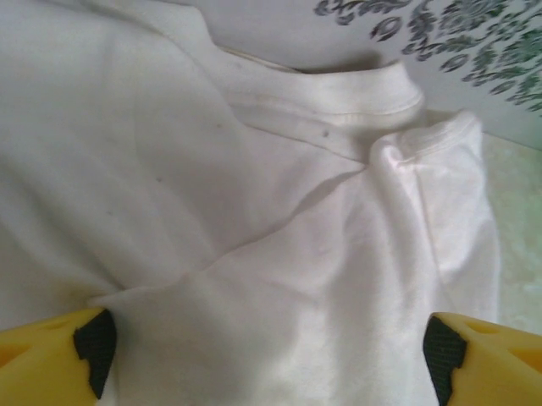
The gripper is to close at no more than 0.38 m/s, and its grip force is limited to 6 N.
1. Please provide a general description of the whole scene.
A rumpled, off-white fabric garment fills most of the view, with folds and a seamed edge visible. Behind it is a white surface decorated with a grey ornamental pattern, and a pale greenish surface appears at the right. Two yellow gripper jaws with dark tips extend in from the lower left and lower right.
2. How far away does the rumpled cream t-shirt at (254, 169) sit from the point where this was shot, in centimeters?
The distance between the lens and the rumpled cream t-shirt at (254, 169) is 14cm.
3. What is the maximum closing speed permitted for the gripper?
0.38 m/s
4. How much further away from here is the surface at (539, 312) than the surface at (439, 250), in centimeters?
Depth-wise, the surface at (539, 312) exceeds the surface at (439, 250) by 6cm.
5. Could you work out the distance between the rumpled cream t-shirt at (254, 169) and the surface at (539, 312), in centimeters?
The rumpled cream t-shirt at (254, 169) and the surface at (539, 312) are 25cm apart.
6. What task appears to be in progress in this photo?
Handling a garment, possibly to fold it.
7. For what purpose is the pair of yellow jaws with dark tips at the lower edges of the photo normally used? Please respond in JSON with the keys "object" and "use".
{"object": "gripper jaws", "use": "grasping and holding items"}
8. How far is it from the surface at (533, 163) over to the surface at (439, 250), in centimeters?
The distance of the surface at (533, 163) from the surface at (439, 250) is about 22cm.
